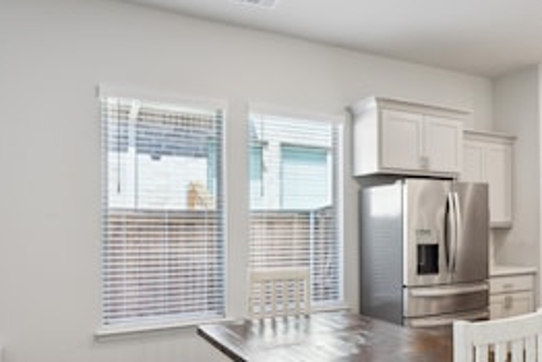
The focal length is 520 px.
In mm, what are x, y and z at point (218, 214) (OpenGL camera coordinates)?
(-350, -277, -4368)

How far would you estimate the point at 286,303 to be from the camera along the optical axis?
3.57m

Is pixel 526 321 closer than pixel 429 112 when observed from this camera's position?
Yes

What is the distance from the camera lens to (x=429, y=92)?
5.23 metres

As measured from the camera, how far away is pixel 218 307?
4.32 m

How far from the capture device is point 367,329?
9.49ft

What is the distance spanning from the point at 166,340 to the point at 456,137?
9.94 ft

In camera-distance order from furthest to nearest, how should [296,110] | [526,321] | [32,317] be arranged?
[296,110], [32,317], [526,321]

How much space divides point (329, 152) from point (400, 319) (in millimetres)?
1614

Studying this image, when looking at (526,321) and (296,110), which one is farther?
(296,110)

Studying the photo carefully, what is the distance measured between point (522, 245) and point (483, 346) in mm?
4015

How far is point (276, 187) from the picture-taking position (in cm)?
454

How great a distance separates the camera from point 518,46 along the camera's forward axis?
447 centimetres

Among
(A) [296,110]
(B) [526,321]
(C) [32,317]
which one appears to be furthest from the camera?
(A) [296,110]

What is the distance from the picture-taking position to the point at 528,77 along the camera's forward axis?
503 centimetres

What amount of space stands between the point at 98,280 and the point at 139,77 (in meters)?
1.48

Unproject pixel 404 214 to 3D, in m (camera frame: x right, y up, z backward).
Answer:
(1.11, -0.27, -4.17)

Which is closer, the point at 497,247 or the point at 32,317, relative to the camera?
the point at 32,317

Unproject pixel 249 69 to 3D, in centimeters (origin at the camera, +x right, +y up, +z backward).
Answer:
(-10, 89, -453)

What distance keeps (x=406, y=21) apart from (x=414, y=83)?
1.14 meters

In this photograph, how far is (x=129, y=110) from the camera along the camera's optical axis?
13.9 feet

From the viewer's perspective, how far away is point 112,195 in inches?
164

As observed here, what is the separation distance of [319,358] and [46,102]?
269cm
